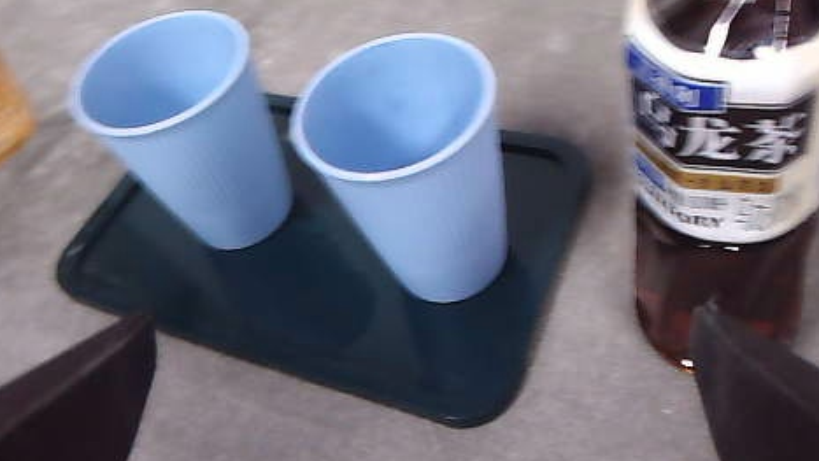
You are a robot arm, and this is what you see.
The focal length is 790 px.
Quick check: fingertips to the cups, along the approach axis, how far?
8.5 in.

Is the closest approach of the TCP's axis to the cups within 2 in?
No.

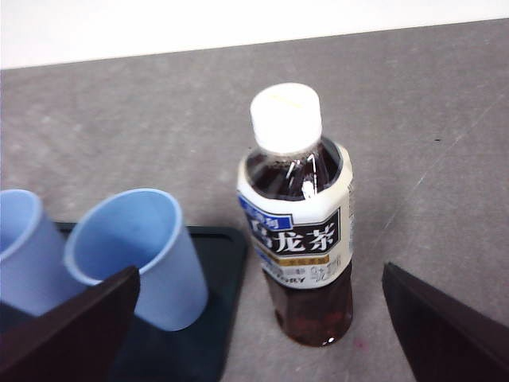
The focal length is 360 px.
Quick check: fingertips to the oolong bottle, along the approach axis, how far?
1.8 in.

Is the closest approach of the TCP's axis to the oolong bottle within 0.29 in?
No.

